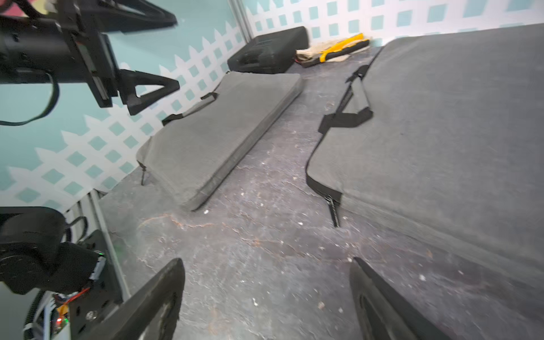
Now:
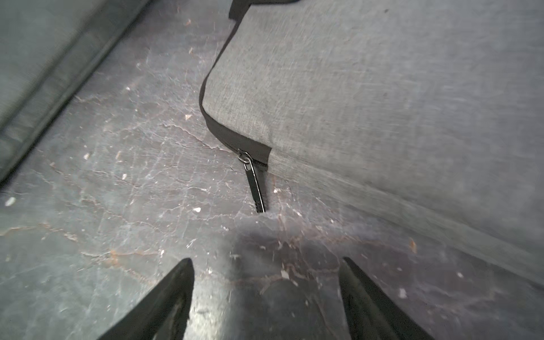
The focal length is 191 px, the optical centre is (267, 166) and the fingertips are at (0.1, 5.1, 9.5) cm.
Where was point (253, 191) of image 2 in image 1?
[332, 215]
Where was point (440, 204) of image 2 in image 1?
[433, 223]
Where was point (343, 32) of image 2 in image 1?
[379, 142]
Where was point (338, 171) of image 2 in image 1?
[378, 205]
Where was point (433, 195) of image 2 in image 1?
[428, 218]
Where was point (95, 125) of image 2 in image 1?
[247, 179]
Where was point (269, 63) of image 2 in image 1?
[341, 154]
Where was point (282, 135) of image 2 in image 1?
[348, 187]
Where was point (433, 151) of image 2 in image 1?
[426, 197]
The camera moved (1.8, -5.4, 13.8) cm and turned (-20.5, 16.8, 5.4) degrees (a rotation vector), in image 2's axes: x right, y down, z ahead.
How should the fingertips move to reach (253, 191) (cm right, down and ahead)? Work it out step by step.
Same point in image 1: (332, 215)
Lens distortion: small, but non-square pixels can throw off triangulation
Depth by eye ~ 13.2 cm
Right of the camera = (x - centre x) * depth / focal length = (253 - 267) * 13.2 / 191 = -1.0 cm
Down from the camera = (y - centre y) * depth / focal length = (191 - 166) * 13.2 / 191 = 1.7 cm
Offset = (right, down, depth) - fingertips = (-1.0, 1.7, 13.2) - (0.1, 5.1, 9.5) = (-1.1, -3.4, 3.7) cm
Between the fingers? no
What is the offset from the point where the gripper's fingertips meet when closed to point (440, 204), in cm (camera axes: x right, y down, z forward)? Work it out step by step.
Same point in image 1: (433, 223)
Lens distortion: small
Without the rotation = (433, 223) rotated by (20.5, -16.8, -5.4) degrees = (351, 139)
Parallax in x = 351 - 440 = -89 px
Pixels from centre = 351 - 267 = 84 px
Depth = (focal length * move right - pixels from centre * move ahead) / parallax = (191 * 1.8 - 84 * 13.8) / (-89) = (343.8 - 1159.2) / (-89) = -815.4 / (-89) = 9.2 cm
Right of the camera = (x - centre x) * depth / focal length = (440 - 267) * 9.2 / 191 = 8.3 cm
Down from the camera = (y - centre y) * depth / focal length = (204 - 166) * 9.2 / 191 = 1.8 cm
Offset = (right, down, depth) - fingertips = (8.3, 1.8, 9.2) - (0.1, 5.1, 9.5) = (8.2, -3.3, -0.3) cm
Between the fingers? no
